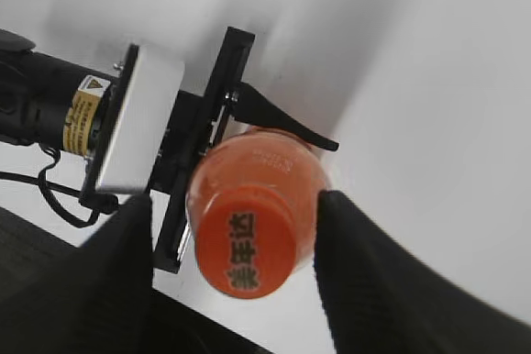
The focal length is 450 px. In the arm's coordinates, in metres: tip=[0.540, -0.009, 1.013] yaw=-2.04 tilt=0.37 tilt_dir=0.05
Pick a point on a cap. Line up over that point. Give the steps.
Cap: pixel (244, 244)
Going straight down, the gripper lands at: (235, 227)
Gap right in the picture ~ 0.003 m
Gap up in the picture ~ -0.005 m
Picture right, in the arm's axes = (cos(yaw), sin(yaw)) = (cos(-2.04), sin(-2.04)) = (-0.452, -0.892)
Picture up, in the arm's axes = (-sin(yaw), cos(yaw)) = (0.892, -0.452)
Move = gap right * picture right + gap up * picture up = 0.003 * (-0.452, -0.892) + (-0.005) * (0.892, -0.452) = (-0.006, 0.000) m
New position = tip + move = (0.540, -0.009) + (-0.006, 0.000) = (0.534, -0.009) m
Length of the move = sqrt((-0.006)**2 + 0.000**2) = 0.006 m
Lined up before moving (within 0.02 m)? 0.006 < 0.02, so yes
